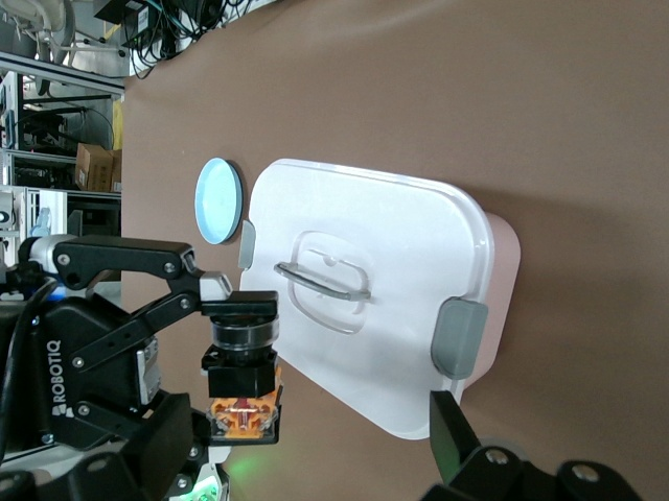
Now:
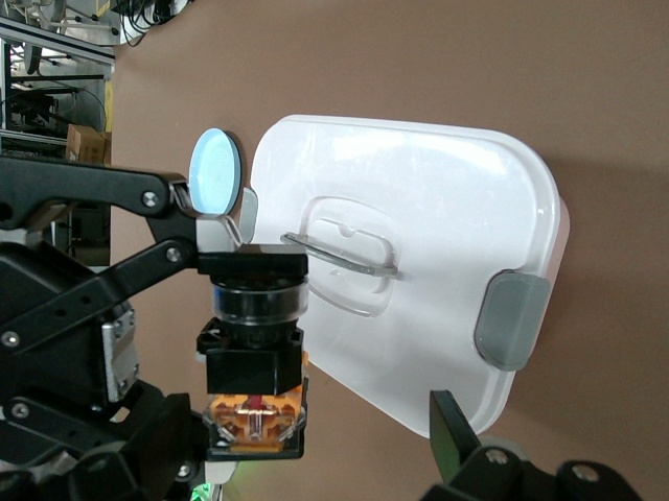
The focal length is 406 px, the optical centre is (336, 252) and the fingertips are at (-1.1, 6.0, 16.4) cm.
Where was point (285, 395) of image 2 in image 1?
[263, 398]
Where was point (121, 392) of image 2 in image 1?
[150, 398]
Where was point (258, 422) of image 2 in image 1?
[245, 417]
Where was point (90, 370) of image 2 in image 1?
[128, 382]
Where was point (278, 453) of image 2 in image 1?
[259, 439]
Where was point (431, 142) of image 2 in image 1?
[394, 190]
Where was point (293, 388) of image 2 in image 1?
[268, 393]
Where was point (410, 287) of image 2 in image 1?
[381, 310]
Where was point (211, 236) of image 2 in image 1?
[210, 289]
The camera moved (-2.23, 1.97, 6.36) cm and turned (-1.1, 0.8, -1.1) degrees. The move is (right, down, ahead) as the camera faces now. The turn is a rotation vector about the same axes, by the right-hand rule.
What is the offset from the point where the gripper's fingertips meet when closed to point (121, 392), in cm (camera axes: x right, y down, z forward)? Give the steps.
Match in image 1: (150, 398)
Lens distortion: small
Without the rotation = (150, 398) rotated by (1.1, -0.8, 1.1) degrees = (142, 387)
Disparity in x = 142 - 121 = 21 px
Pixels from centre = 142 - 336 = -194 px
Depth = (focal length * move right - pixels from centre * move ahead) / disparity = (406 * (-2.23) - (-194) * 6.36) / 21 = (-905.38 - (-1233.84)) / 21 = 328.46 / 21 = 15.6 cm
Right of the camera = (x - centre x) * depth / focal length = (121 - 336) * 15.6 / 406 = -8.3 cm
Down from the camera = (y - centre y) * depth / focal length = (392 - 252) * 15.6 / 406 = 5.4 cm
From the fingertips = (right, down, depth) - fingertips = (-8.3, 5.4, 15.6) - (-1.1, 6.0, 16.4) = (-7.2, -0.6, -0.8) cm
Between the fingers? no
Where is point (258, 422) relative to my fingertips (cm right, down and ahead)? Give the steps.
Match in image 1: (245, 417)
Lens distortion: small, but there's too little parallax to triangulate reliably
Depth ≈ 14.7 cm
Right of the camera = (x - centre x) * depth / focal length = (258 - 336) * 14.7 / 406 = -2.8 cm
Down from the camera = (y - centre y) * depth / focal length = (422 - 252) * 14.7 / 406 = 6.2 cm
From the fingertips = (right, down, depth) - fingertips = (-2.8, 6.2, 14.7) - (-1.1, 6.0, 16.4) = (-1.7, 0.2, -1.7) cm
Between the fingers? yes
